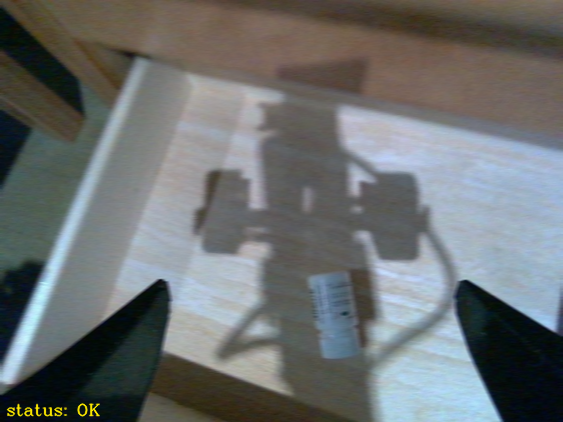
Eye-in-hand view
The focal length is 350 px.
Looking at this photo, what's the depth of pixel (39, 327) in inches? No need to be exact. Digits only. 8
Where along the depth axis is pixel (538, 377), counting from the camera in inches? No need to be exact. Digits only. 3
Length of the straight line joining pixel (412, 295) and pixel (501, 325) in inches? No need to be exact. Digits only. 7
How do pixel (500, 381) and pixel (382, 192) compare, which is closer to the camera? pixel (500, 381)
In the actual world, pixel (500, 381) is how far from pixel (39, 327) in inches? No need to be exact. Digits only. 9
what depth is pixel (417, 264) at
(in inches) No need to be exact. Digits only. 10
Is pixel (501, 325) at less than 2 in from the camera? no
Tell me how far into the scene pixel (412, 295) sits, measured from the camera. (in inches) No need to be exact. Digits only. 10
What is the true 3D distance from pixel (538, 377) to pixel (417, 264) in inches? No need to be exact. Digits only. 8
